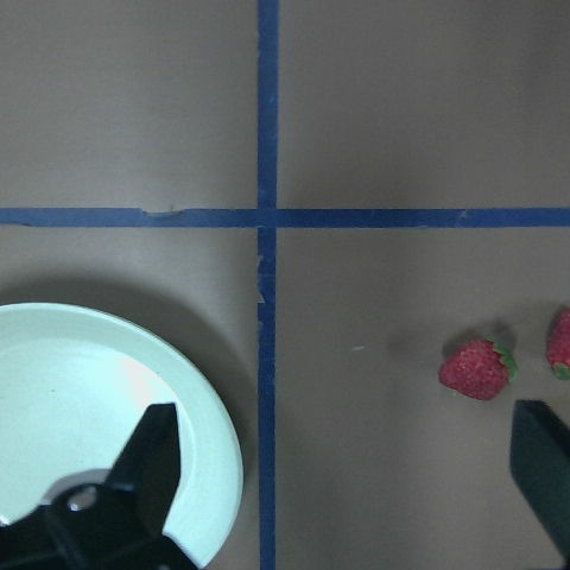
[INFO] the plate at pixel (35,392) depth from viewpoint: 12 in
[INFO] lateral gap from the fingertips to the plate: 6 in left
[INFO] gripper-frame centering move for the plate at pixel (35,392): 6 in left; 2 in down
